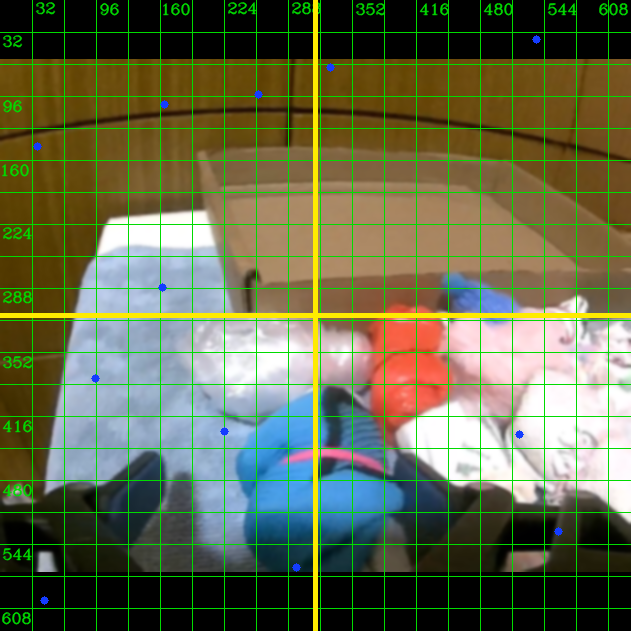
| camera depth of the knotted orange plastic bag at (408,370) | 18 cm |
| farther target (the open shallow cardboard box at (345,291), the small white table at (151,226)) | the small white table |
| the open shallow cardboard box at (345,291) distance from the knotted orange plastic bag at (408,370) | 5 cm |
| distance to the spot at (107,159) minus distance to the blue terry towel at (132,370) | 14 cm |
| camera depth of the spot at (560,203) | 38 cm |
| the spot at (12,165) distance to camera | 33 cm |
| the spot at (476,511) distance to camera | 9 cm |
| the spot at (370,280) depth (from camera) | 21 cm |
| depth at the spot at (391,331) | 20 cm |
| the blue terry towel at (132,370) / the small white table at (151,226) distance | 18 cm |
